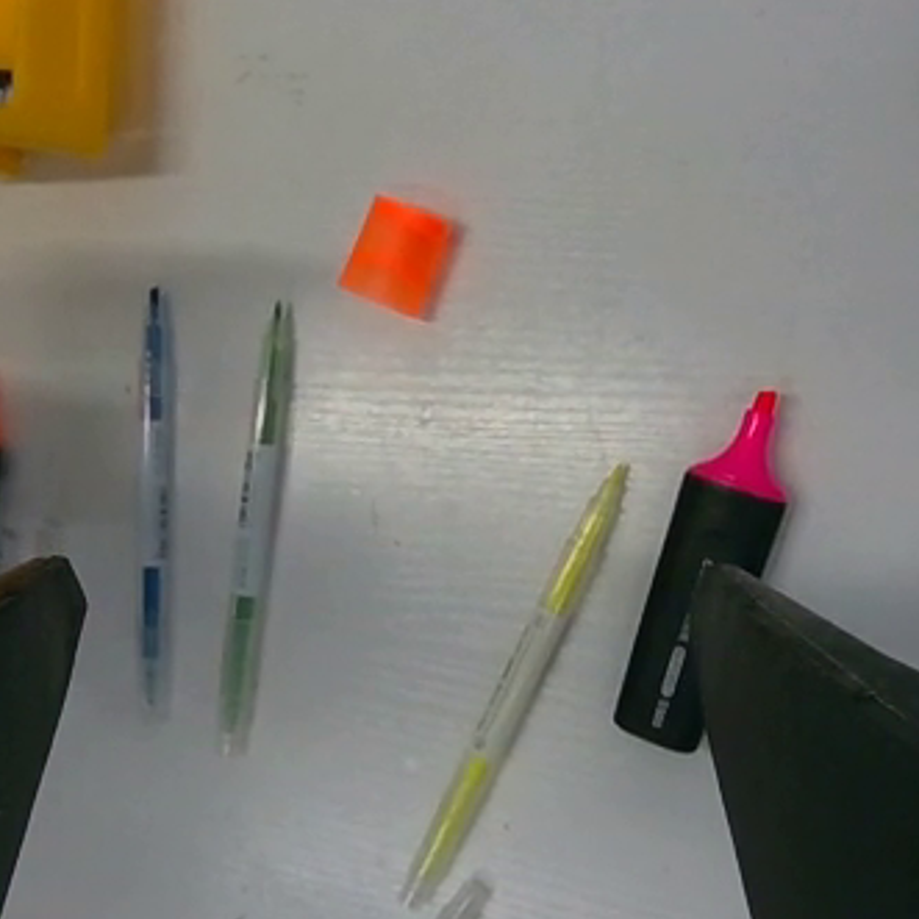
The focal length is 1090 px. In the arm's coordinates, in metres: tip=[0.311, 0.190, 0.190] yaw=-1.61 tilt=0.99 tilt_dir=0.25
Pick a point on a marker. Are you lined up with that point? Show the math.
Marker: at (726, 520)
Going straight down, the gripper lands at: (643, 551)
Gap right in the image ~ 0.024 m
Gap up in the image ~ 0.009 m
Image right, in the arm's axes = (cos(yaw), sin(yaw)) = (cos(-1.61), sin(-1.61)) = (-0.039, -0.999)
Image up, in the arm's axes = (-sin(yaw), cos(yaw)) = (0.999, -0.039)
Move = gap right * image right + gap up * image up = 0.024 * (-0.039, -0.999) + 0.009 * (0.999, -0.039) = (0.008, -0.024) m
New position = tip + move = (0.311, 0.190) + (0.008, -0.024) = (0.319, 0.166) m
Length of the move = sqrt(0.008**2 + (-0.024)**2) = 0.025 m
Lined up (within 0.02 m)? 0.025 >= 0.02, so no
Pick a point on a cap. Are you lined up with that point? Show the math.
Cap: at (406, 242)
Going straight down, the gripper lands at: (643, 551)
Gap right in the image ~ -0.068 m
Gap up in the image ~ 0.091 m
Image right, in the arm's axes = (cos(yaw), sin(yaw)) = (cos(-1.61), sin(-1.61)) = (-0.039, -0.999)
Image up, in the arm's axes = (-sin(yaw), cos(yaw)) = (0.999, -0.039)
Move = gap right * image right + gap up * image up = -0.068 * (-0.039, -0.999) + 0.091 * (0.999, -0.039) = (0.094, 0.064) m
New position = tip + move = (0.311, 0.190) + (0.094, 0.064) = (0.405, 0.254) m
Length of the move = sqrt(0.094**2 + 0.064**2) = 0.114 m
Lined up (within 0.02 m)? 0.114 >= 0.02, so no
